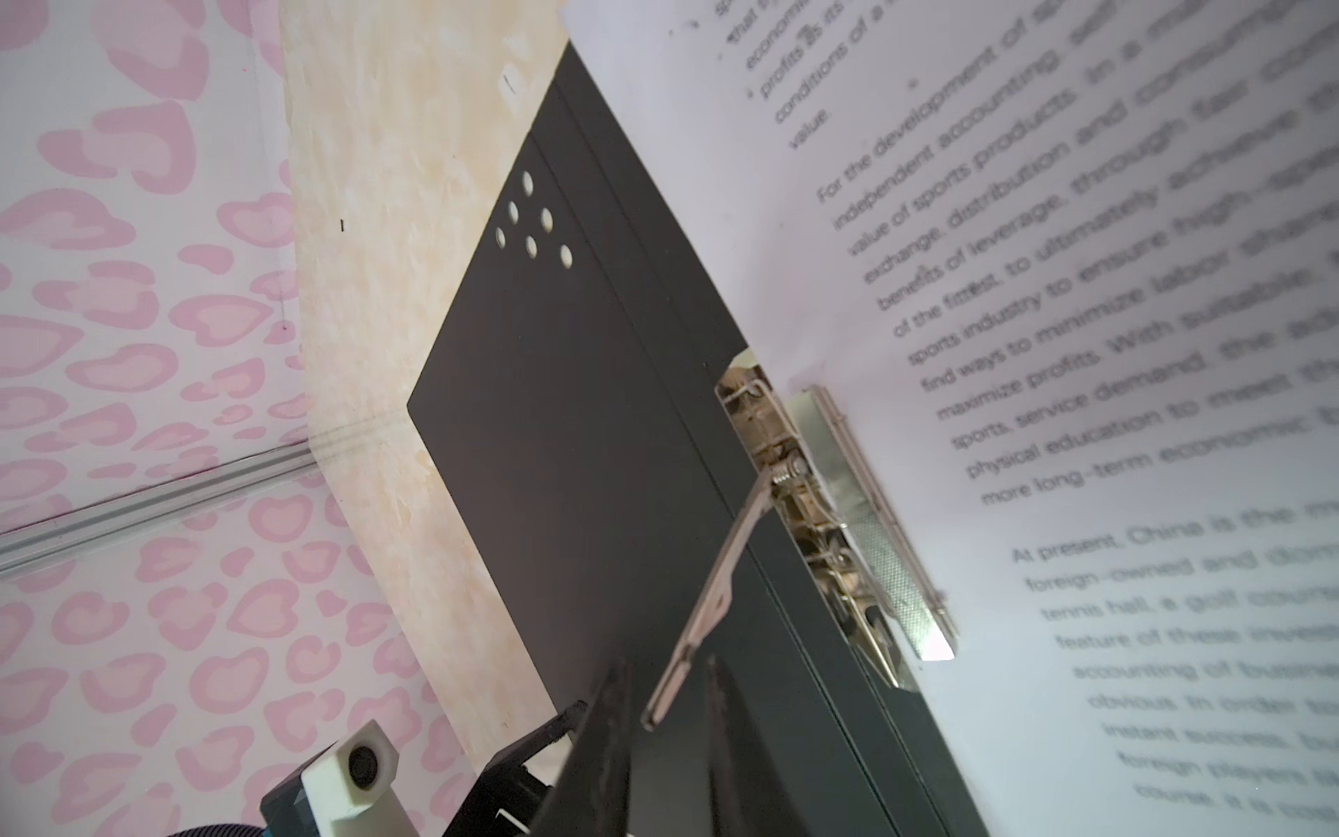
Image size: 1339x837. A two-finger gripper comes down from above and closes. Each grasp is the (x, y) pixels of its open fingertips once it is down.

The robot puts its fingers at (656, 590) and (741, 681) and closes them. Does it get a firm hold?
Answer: Yes

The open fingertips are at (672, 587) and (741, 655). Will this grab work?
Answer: Yes

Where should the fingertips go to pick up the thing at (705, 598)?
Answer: [[669, 610], [723, 666]]

